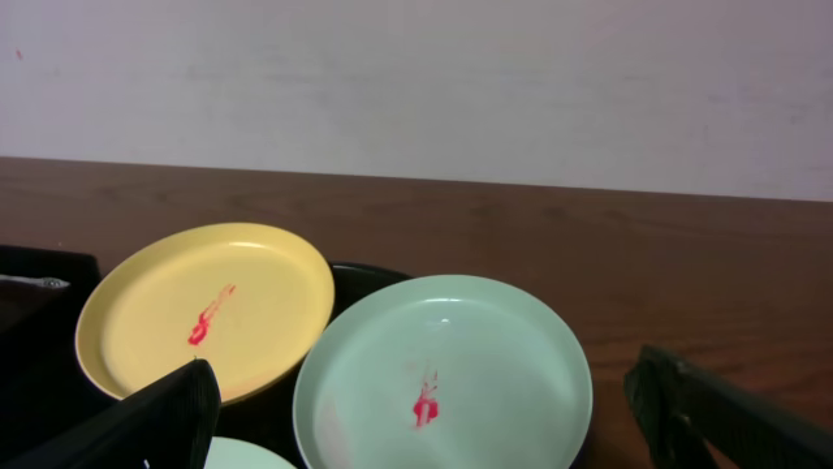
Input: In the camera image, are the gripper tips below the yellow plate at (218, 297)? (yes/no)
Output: yes
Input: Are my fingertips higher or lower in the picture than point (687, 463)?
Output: higher
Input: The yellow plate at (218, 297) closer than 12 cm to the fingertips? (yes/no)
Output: no
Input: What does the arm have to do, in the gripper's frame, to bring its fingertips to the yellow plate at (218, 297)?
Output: left by 16.4 cm; down by 12.4 cm; forward by 22.4 cm
